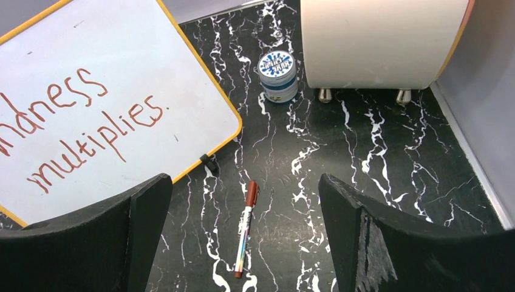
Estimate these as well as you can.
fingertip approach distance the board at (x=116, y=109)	20.3 cm
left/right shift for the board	left: 19.1 cm
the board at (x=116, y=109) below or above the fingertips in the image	above
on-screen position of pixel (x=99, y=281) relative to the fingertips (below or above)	below
